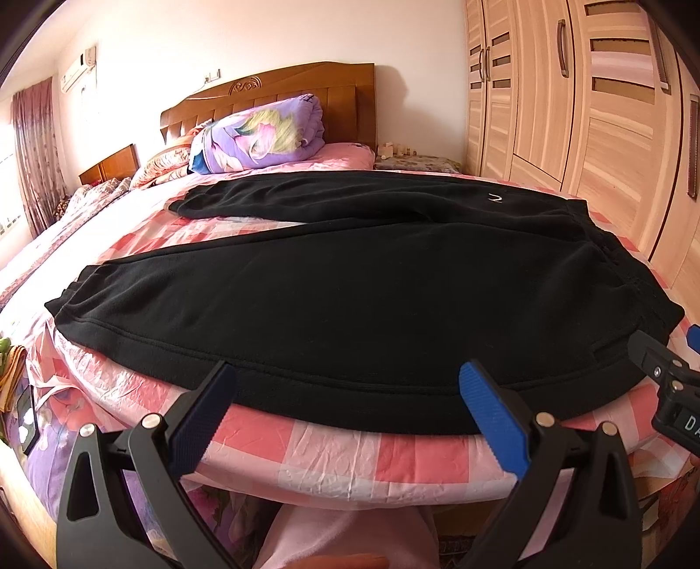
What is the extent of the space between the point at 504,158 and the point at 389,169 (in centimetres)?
66.9

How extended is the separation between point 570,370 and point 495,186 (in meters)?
0.42

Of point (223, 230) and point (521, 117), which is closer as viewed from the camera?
point (223, 230)

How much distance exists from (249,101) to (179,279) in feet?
6.11

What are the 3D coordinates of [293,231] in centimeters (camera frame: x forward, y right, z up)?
(34.5, -7.3, 7.5)

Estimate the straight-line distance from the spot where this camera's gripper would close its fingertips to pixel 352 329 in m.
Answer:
0.09

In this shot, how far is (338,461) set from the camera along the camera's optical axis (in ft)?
0.47

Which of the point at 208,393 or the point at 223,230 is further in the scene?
the point at 223,230

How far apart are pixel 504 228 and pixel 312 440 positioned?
328 millimetres

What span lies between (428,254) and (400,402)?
16.7 centimetres

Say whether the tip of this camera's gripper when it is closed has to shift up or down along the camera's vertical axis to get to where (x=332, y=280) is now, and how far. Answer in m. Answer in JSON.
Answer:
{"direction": "up", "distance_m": 0.043}

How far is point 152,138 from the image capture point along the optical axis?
1798 millimetres

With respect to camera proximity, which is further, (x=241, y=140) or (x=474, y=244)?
(x=241, y=140)

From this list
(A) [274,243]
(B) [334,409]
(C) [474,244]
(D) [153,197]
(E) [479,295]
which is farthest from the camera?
(D) [153,197]

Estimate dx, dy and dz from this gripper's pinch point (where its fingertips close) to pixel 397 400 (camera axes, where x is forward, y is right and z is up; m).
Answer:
(0.036, 0.033, -0.039)

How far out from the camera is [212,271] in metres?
0.29

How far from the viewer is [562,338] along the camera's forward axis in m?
0.17

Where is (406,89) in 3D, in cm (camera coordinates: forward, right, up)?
(142.9, 38.7, 135.0)

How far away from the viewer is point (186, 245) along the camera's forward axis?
35.5cm

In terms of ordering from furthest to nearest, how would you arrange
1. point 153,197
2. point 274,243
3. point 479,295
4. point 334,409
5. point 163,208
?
point 153,197 → point 163,208 → point 274,243 → point 479,295 → point 334,409

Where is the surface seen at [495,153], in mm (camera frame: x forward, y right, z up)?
(1095, 743, 683)

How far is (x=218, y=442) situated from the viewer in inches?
6.10

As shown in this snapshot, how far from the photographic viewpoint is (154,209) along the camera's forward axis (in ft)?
1.73

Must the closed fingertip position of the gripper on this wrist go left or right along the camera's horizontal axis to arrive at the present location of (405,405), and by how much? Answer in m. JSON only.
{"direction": "right", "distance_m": 0.038}

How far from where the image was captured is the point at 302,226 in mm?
355

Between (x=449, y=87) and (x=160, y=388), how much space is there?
2051 millimetres

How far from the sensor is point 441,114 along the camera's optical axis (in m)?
1.50
